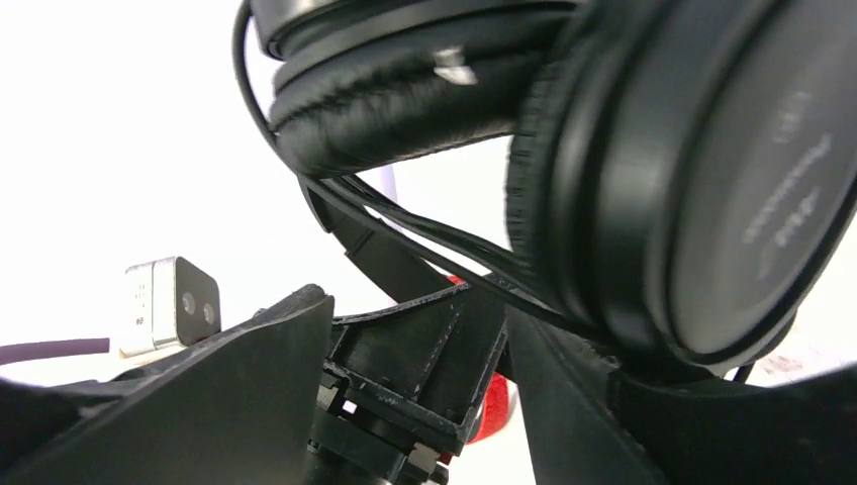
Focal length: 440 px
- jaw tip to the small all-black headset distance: 10 centimetres
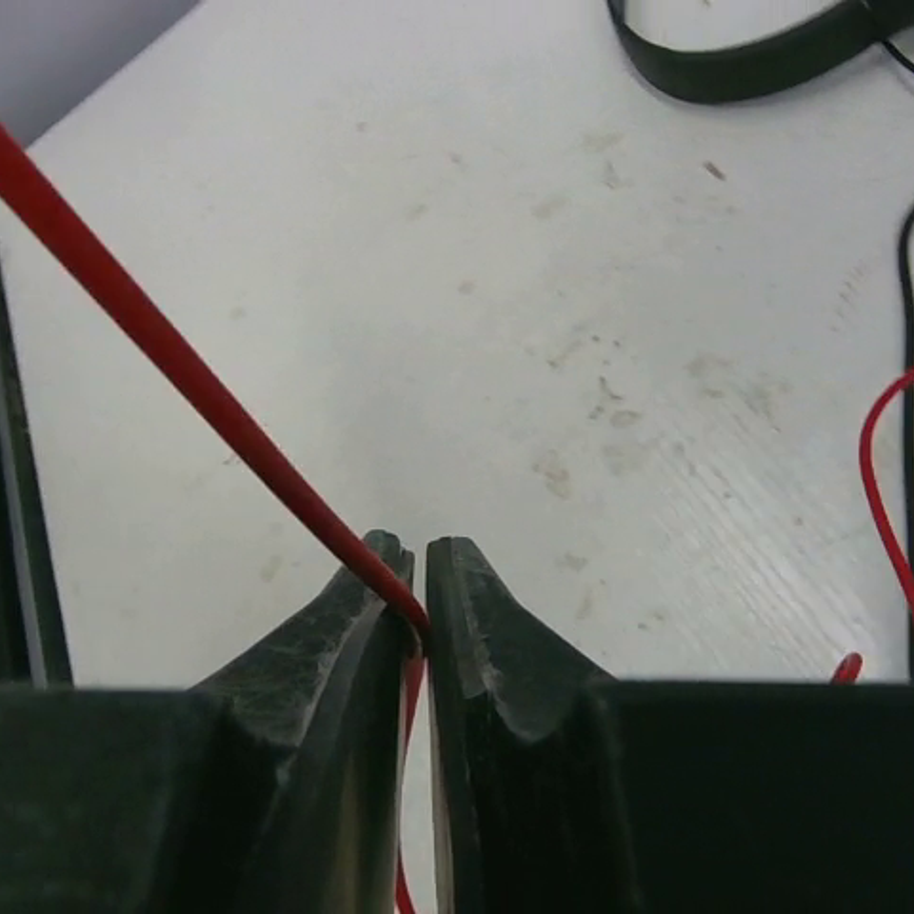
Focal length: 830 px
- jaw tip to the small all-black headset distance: 27 centimetres
